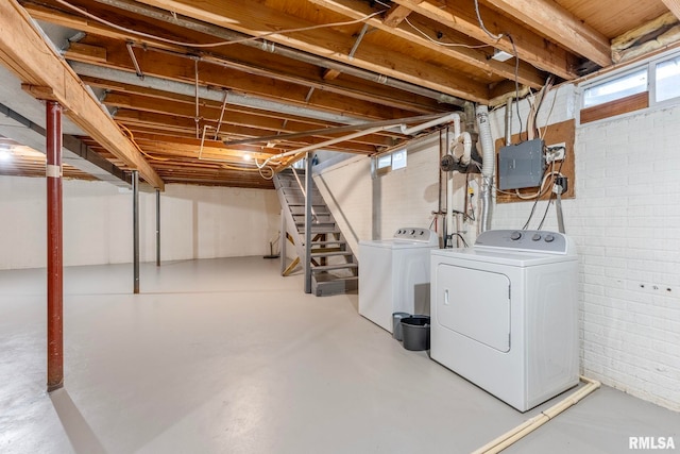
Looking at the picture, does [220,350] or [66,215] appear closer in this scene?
[220,350]

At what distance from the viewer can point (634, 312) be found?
1985 millimetres

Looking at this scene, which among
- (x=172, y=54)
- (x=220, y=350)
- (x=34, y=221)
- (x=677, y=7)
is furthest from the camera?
(x=34, y=221)

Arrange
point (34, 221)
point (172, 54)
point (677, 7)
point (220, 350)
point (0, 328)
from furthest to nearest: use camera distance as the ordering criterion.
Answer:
1. point (34, 221)
2. point (0, 328)
3. point (220, 350)
4. point (172, 54)
5. point (677, 7)

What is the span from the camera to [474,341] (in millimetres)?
2068

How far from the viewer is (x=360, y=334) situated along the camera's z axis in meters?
3.01

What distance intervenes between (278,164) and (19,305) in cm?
420

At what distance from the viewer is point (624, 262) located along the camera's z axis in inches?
79.7

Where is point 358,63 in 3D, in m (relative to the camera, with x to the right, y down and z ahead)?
(0.13, -1.13, 2.11)

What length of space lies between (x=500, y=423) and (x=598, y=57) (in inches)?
94.6

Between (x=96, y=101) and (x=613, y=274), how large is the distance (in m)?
4.29

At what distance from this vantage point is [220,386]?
208 centimetres

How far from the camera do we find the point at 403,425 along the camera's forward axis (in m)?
1.69

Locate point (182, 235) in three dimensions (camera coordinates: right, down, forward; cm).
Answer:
(-416, 22, 802)

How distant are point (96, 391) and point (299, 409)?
4.52 feet

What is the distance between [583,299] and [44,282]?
757 cm

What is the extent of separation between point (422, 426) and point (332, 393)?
1.96 feet

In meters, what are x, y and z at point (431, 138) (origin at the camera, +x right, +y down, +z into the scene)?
(1.08, -1.04, 3.58)

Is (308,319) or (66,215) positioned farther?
(66,215)

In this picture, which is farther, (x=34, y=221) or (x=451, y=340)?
(x=34, y=221)

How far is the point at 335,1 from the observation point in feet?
5.02

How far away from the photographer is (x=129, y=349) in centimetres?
265

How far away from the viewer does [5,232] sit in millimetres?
6434
